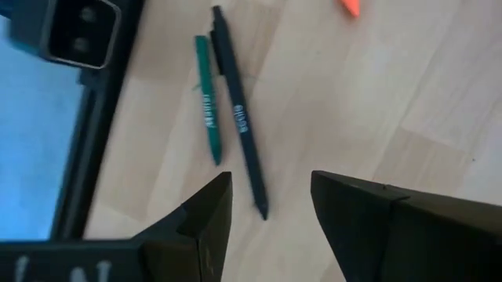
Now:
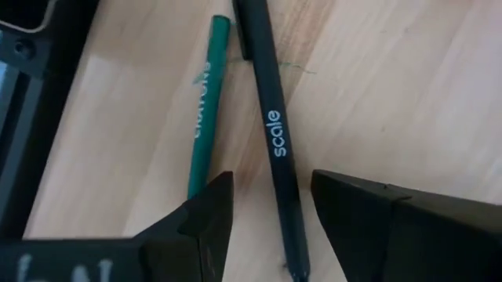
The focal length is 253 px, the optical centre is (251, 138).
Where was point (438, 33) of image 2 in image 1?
[340, 51]
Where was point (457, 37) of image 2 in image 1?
[352, 53]
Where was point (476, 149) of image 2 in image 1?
[372, 124]
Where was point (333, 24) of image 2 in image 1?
[274, 50]
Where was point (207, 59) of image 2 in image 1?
[199, 77]
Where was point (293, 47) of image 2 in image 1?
[251, 65]
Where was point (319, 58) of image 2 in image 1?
[267, 71]
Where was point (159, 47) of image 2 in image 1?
[171, 70]
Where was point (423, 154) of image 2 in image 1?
[338, 129]
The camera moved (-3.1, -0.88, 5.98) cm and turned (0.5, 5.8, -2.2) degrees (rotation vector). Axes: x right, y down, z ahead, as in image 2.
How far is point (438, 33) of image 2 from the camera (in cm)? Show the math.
Match in image 1: (340, 51)
Lens distortion: small
With the camera's turn undone = (340, 51) rotated by (-0.5, -5.8, 2.2) degrees = (315, 59)
Disparity in x = 315 − 438 = -123 px
Pixels from centre = 315 − 251 = 64 px
Depth = (focal length × move right − pixels from centre × move ahead) ÷ disparity = (253 × (-3.1) − 64 × 5.98) ÷ (-123) = (-784.3 − 382.72) ÷ (-123) = -1167.02 ÷ (-123) = 9.5 cm
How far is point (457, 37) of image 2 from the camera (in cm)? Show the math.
Match in image 1: (352, 53)
Lens distortion: small
With the camera's turn undone = (352, 53) rotated by (-0.5, -5.8, 2.2) degrees = (326, 62)
Disparity in x = 326 − 457 = -131 px
Pixels from centre = 326 − 251 = 75 px
Depth = (focal length × move right − pixels from centre × move ahead) ÷ disparity = (253 × (-3.1) − 75 × 5.98) ÷ (-131) = (-784.3 − 448.5) ÷ (-131) = -1232.8 ÷ (-131) = 9.4 cm
